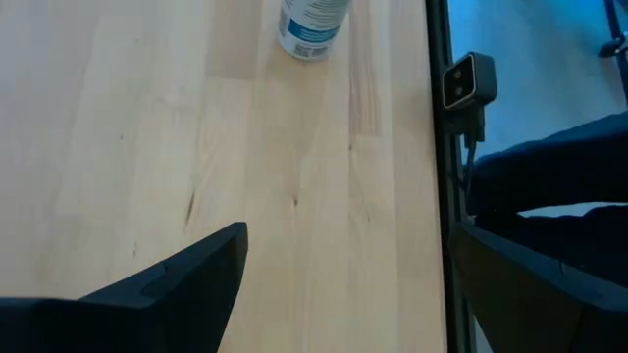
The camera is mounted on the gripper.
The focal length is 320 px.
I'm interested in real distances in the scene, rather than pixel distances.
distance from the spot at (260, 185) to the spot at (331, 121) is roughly 4 in
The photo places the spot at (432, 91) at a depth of 14 in.
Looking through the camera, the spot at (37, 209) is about 9 in away.
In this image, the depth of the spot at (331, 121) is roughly 12 in.
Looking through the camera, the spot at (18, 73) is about 10 in away.
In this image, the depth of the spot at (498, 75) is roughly 58 in.
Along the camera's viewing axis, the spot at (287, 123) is 12 in out.
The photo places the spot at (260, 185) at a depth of 11 in.
